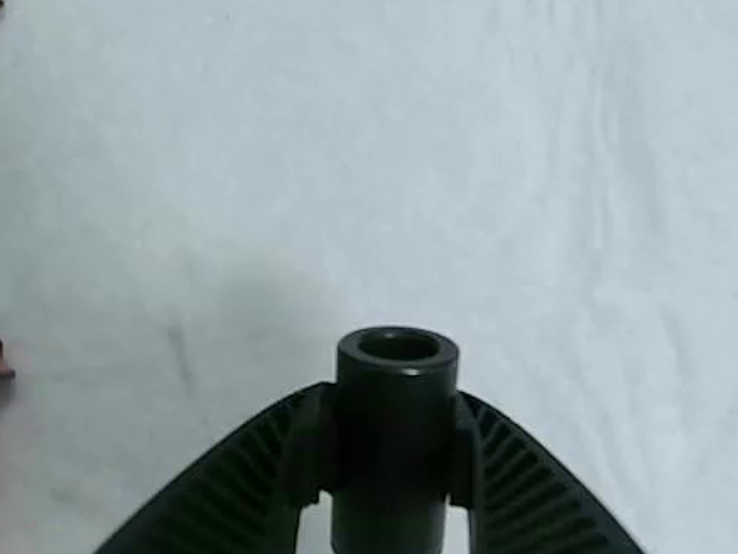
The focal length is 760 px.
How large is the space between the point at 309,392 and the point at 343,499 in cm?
1.9

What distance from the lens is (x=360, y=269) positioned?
177mm

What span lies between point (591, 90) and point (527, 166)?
23 millimetres

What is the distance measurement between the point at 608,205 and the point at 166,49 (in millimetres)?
111

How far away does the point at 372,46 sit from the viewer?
0.599ft

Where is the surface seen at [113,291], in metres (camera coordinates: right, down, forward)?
(-0.059, 0.003, 0.181)

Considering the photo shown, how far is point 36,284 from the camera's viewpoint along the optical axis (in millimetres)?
183

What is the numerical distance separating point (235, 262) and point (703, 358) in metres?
0.109

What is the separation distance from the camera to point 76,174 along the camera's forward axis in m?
0.185

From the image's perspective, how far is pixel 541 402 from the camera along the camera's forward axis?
0.558 feet

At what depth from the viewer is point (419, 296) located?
0.175 metres

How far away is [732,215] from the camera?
6.75 inches

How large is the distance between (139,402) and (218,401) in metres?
0.018

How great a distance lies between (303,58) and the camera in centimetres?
18.3

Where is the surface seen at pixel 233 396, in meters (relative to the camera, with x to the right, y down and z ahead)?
(-0.031, 0.027, 0.176)

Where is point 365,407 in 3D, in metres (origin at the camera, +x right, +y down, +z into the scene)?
(-0.001, 0.021, 0.124)

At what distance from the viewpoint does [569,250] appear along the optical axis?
0.568 feet

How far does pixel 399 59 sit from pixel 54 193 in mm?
87
